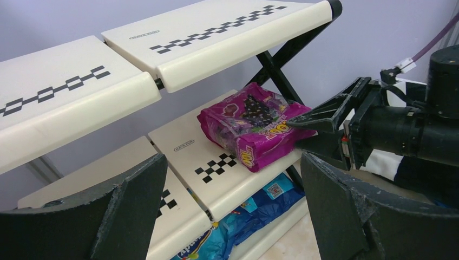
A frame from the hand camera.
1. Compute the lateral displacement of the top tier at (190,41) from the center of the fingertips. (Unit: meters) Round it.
For the top tier at (190,41): 0.05 m to the left.
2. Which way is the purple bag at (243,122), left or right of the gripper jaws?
Hmm, right.
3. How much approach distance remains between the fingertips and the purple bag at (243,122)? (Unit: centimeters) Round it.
Roughly 17 cm ahead of the tips.
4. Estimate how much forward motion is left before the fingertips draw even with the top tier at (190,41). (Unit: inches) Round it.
Still 6 in.
